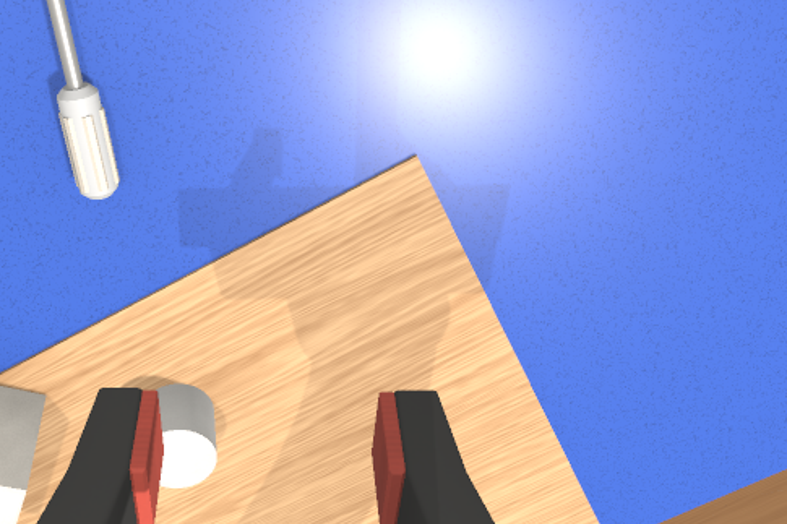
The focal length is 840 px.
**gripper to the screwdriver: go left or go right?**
left

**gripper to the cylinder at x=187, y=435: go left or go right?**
left

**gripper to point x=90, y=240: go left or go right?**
left

